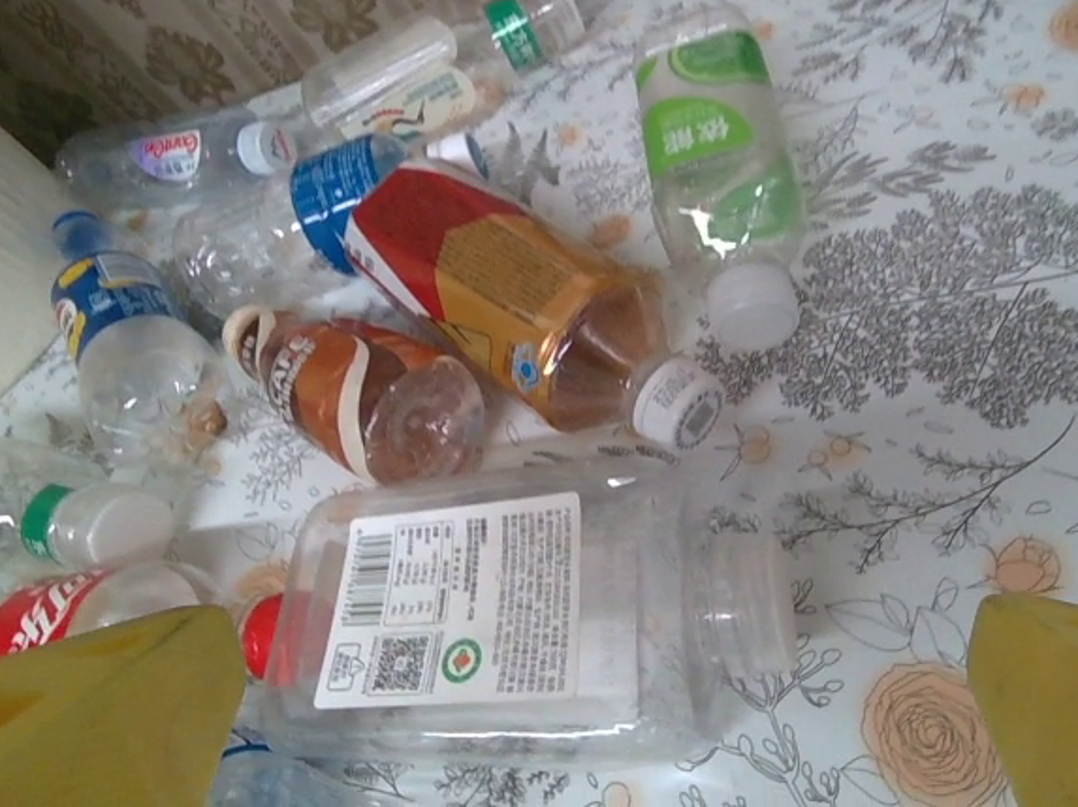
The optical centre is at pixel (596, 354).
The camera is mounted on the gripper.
(1) I need the 3D location of the brown bottle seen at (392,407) in the camera's coordinate frame (x forward, y left, z up). What is it in cm?
Solution: (26.8, 7.4, -1.9)
(2) Give the position of the white printed label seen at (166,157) in the camera frame (x forward, y left, z up), in cm.
Solution: (45.2, 26.7, 12.3)
